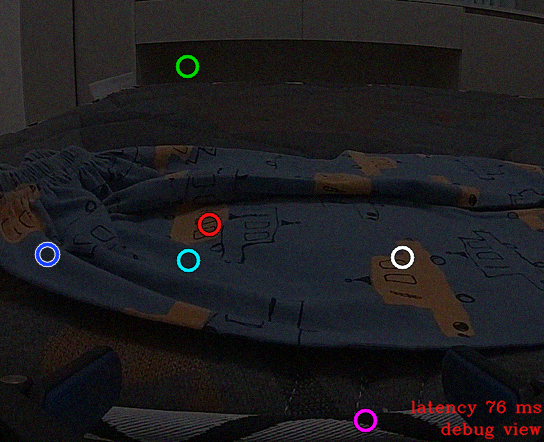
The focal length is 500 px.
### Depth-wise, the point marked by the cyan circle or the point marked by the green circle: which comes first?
The point marked by the cyan circle.

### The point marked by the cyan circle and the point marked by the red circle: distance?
65 mm.

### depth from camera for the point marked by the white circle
271 mm.

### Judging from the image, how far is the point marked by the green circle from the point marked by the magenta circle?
2322 mm.

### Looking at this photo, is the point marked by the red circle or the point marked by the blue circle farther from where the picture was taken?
The point marked by the red circle.

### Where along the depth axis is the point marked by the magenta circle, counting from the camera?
163 mm.

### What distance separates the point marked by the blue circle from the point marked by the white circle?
189 mm.

